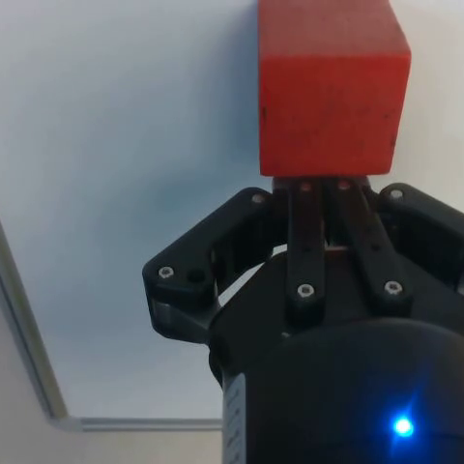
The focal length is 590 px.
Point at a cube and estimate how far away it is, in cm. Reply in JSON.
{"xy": [331, 85], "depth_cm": 17.8}
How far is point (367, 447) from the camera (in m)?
0.098
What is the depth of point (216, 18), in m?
0.234
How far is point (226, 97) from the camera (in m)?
0.259
